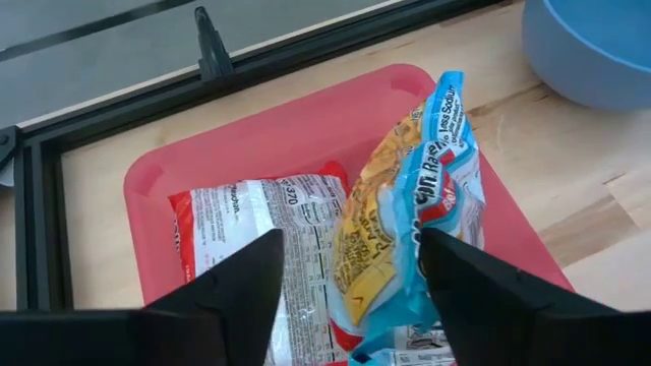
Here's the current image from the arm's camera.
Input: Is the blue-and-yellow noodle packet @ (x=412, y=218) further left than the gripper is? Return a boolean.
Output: false
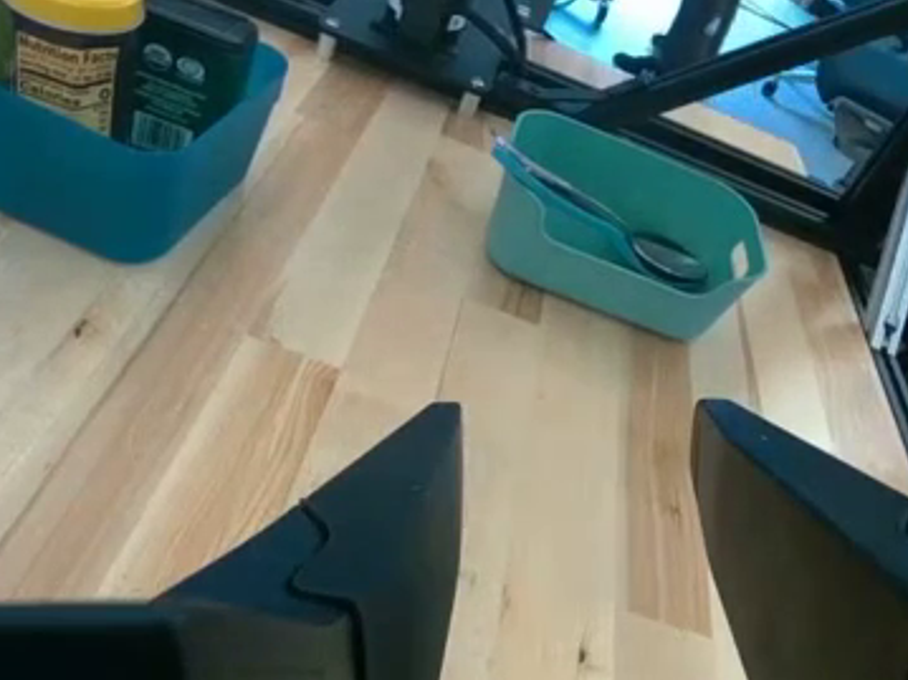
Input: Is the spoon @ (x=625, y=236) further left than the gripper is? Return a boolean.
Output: false
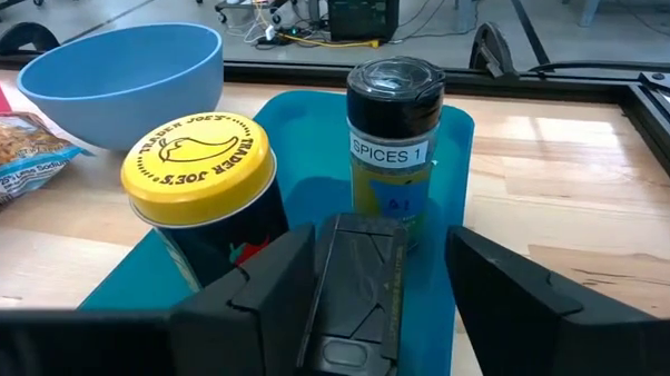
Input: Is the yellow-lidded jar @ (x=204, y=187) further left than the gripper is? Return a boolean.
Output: true
